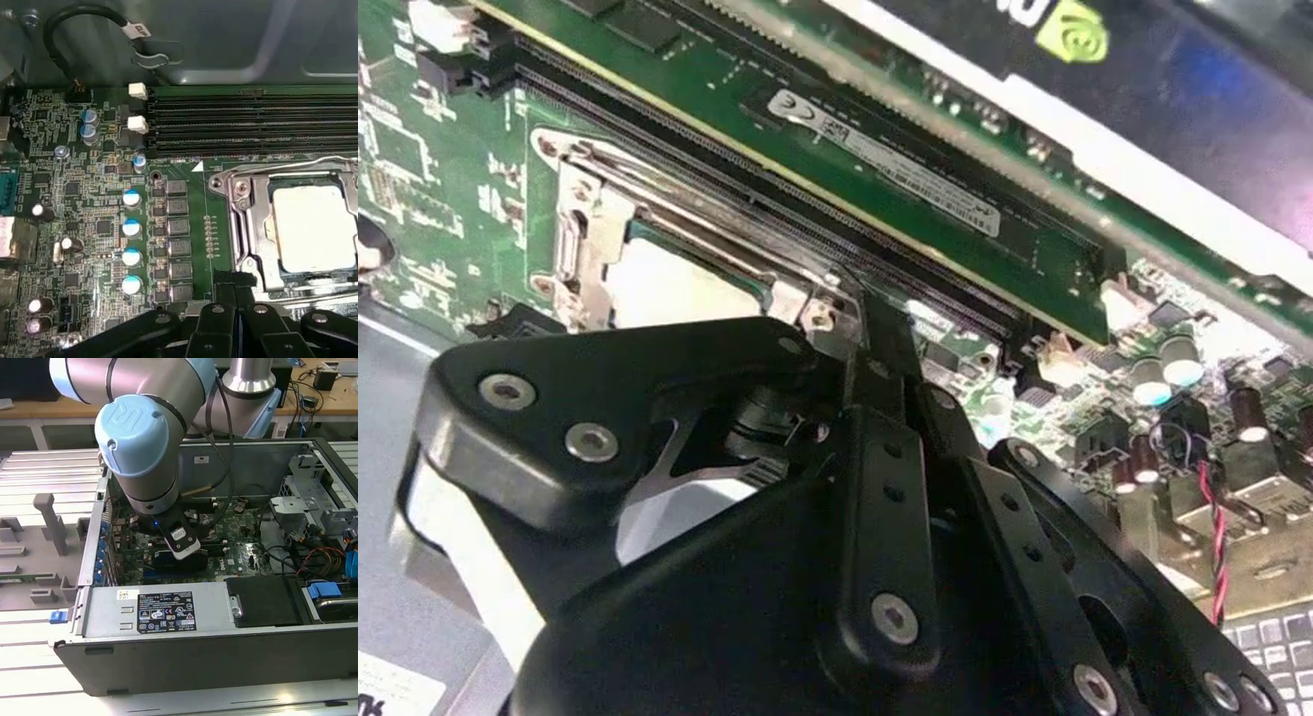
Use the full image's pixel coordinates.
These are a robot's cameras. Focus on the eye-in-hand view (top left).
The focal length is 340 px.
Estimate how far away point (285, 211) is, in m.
0.177
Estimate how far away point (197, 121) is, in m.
0.197
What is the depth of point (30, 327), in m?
0.141
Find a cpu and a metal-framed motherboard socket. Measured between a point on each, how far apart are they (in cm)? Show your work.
Cpu: pixel (314, 227), depth ≈ 17.6 cm
Metal-framed motherboard socket: pixel (241, 205), depth ≈ 18.1 cm
Gap across the image ≈ 3.9 cm
Depth gap = 18.1 − 17.6 = 0.5 cm
Distance = √(gap across the image² + depth gap²) = √(3.9² + 0.5²) = 3.9 cm
